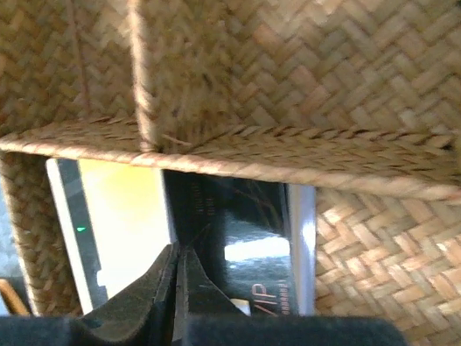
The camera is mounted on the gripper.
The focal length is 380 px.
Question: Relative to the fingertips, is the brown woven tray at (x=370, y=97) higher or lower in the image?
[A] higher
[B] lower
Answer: [A] higher

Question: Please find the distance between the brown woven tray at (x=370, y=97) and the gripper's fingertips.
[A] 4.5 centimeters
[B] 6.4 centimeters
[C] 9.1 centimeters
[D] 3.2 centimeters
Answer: [C] 9.1 centimeters

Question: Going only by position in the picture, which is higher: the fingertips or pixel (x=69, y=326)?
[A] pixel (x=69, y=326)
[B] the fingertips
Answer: [B] the fingertips

